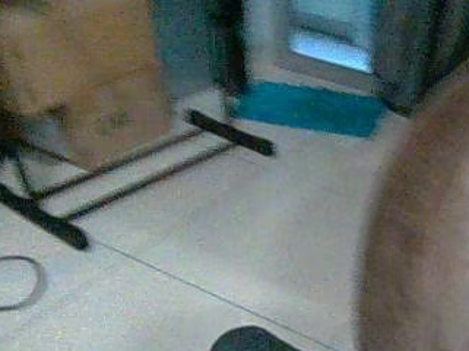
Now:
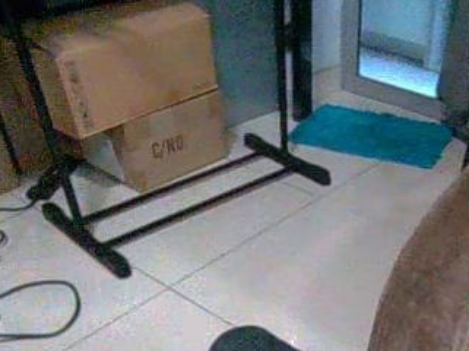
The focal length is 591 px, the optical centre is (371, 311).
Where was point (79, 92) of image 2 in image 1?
[23, 69]
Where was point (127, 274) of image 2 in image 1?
[86, 246]
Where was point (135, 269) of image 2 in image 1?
[92, 242]
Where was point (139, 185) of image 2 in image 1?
[86, 162]
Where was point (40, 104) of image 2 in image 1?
out of view
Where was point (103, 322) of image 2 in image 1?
[67, 292]
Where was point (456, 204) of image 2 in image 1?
[425, 127]
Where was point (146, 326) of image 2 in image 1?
[113, 293]
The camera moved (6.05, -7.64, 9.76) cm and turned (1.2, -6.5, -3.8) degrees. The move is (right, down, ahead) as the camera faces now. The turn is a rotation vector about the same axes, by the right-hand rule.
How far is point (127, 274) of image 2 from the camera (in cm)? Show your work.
Match in image 1: (86, 246)
Lens distortion: small
Corrected for the turn = (86, 246) rotated by (-1.2, 6.5, 3.8) degrees = (169, 245)
Disparity in x = 169 − 127 = 42 px
Pixels from centre = 169 − 371 = -202 px
Depth = (focal length × move right − pixels from centre × move ahead) ÷ disparity = (591 × 6.05 − (-202) × 9.76) ÷ 42 = (3575.55 − (-1971.52)) ÷ 42 = 5547.07 ÷ 42 = 132.1 cm
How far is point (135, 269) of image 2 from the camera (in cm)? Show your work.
Match in image 1: (92, 242)
Lens distortion: small
Corrected for the turn = (92, 242) rotated by (-1.2, 6.5, 3.8) degrees = (175, 242)
Disparity in x = 175 − 135 = 40 px
Pixels from centre = 175 − 371 = -196 px
Depth = (focal length × move right − pixels from centre × move ahead) ÷ disparity = (591 × 6.05 − (-196) × 9.76) ÷ 40 = (3575.55 − (-1912.96)) ÷ 40 = 5488.51 ÷ 40 = 137.2 cm
